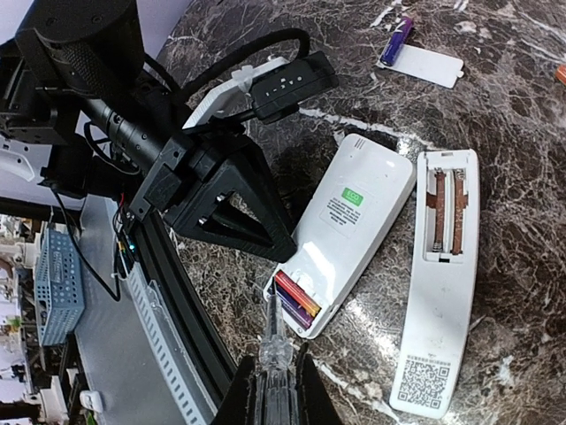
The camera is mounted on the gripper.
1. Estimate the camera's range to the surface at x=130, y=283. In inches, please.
15.6 in from the camera.
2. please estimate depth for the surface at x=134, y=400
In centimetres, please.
I'd estimate 36.6 cm.
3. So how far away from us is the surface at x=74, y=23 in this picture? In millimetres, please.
I'd say 105 mm.
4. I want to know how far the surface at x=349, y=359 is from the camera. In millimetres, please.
Approximately 184 mm.
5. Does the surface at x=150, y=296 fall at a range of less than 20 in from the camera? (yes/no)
Yes.
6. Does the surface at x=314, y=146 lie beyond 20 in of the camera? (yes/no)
No.
